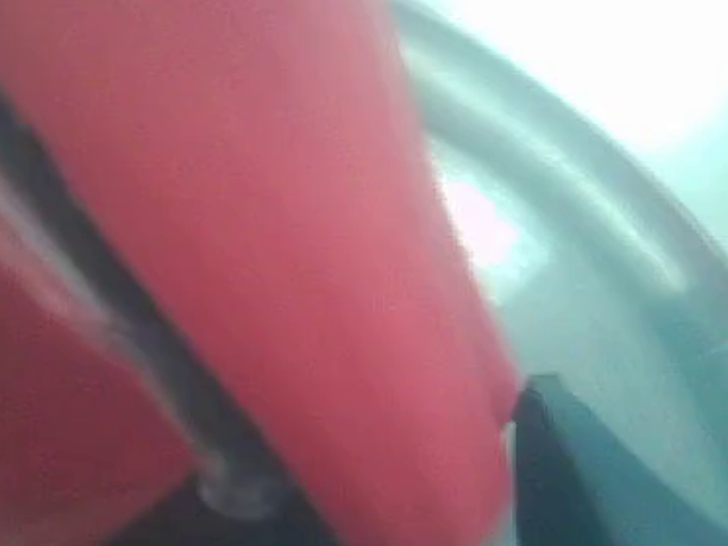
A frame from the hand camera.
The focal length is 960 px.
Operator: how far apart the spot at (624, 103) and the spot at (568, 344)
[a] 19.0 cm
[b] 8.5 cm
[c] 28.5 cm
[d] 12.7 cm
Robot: [d]
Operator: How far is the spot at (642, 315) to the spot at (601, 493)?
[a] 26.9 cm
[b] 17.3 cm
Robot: [b]
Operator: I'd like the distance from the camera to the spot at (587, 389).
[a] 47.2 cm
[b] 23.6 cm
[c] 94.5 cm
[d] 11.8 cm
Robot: [b]
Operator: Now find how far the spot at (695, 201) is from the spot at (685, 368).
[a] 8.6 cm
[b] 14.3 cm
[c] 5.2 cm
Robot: [a]
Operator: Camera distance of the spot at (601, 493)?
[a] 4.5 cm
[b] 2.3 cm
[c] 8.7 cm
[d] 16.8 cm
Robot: [c]
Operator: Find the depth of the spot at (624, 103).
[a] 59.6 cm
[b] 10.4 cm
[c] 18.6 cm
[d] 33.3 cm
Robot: [d]
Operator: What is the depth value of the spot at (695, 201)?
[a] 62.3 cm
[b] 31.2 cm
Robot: [b]
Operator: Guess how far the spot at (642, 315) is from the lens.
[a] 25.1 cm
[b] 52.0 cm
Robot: [a]
